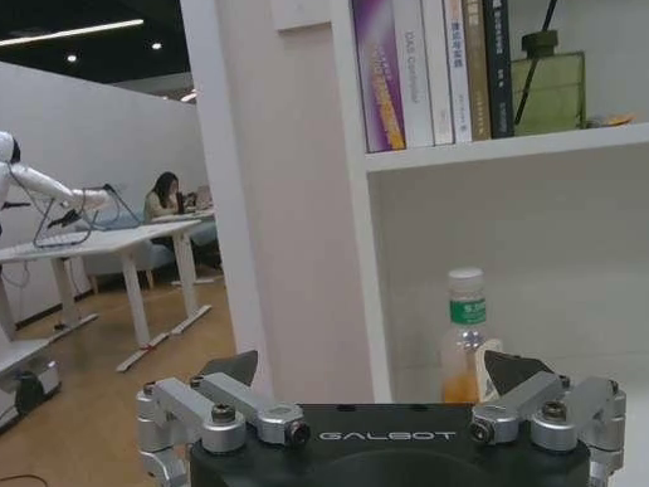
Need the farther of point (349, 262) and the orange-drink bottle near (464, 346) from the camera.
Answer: Between the orange-drink bottle near (464, 346) and point (349, 262), the one that lies farther from the camera is point (349, 262).
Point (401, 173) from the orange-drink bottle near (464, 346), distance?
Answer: Measured in 3D, the distance from point (401, 173) to the orange-drink bottle near (464, 346) is 0.294m.
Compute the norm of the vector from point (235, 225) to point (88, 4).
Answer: A straight line from point (235, 225) to point (88, 4) would be 6.000m long.
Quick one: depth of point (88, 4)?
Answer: Point (88, 4) sits 5.592m from the camera.
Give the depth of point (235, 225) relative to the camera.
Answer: The estimated depth of point (235, 225) from the camera is 0.791m.
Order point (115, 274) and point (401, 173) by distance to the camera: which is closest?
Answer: Of point (115, 274) and point (401, 173), nearest the camera position is point (401, 173).
